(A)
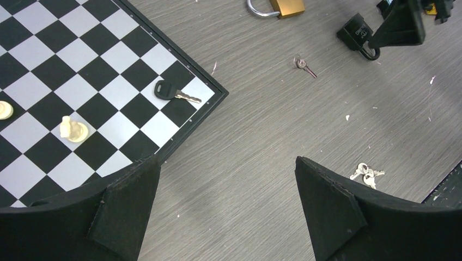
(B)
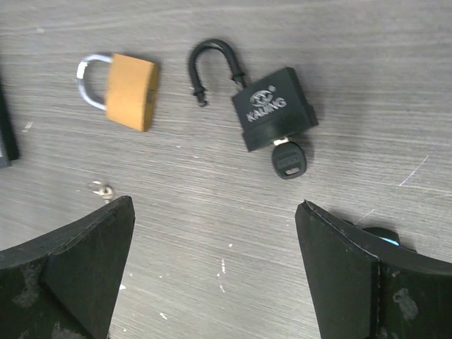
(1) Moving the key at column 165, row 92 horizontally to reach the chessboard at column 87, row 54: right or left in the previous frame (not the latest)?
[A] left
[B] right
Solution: [A] left
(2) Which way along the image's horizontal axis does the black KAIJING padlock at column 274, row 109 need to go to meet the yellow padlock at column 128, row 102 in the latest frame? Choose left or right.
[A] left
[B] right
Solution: [A] left
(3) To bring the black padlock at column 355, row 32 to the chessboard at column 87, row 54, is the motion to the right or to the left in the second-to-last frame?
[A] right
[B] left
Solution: [B] left
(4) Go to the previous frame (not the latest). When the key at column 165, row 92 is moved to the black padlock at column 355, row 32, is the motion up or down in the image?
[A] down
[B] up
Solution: [B] up
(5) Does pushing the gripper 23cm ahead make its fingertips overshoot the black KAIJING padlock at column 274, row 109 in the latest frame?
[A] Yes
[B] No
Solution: [A] Yes
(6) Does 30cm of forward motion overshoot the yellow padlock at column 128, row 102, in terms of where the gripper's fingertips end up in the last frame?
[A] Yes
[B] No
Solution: [A] Yes
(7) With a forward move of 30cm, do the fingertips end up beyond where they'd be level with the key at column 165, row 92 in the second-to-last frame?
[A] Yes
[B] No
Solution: [A] Yes
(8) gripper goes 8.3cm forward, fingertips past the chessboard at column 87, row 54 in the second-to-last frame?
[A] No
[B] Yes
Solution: [A] No
